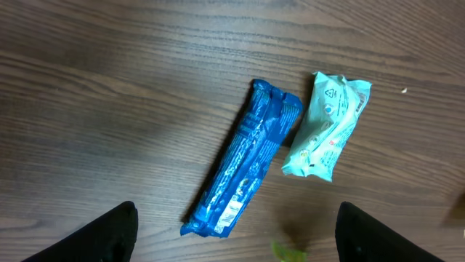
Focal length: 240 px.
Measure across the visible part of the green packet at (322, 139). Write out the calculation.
Actual span ≈ 11.8 cm
Opposite edges: (311, 174), (344, 77)
Apparent span = sqrt((344 - 311)^2 + (174 - 77)^2) = 102 px
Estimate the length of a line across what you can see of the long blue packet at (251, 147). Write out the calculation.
Actual span ≈ 18.6 cm
Opposite edges: (208, 235), (280, 90)
Apparent span = sqrt((280 - 208)^2 + (235 - 90)^2) = 162 px
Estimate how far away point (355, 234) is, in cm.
7.4
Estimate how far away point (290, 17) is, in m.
0.24
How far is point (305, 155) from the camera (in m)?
0.26
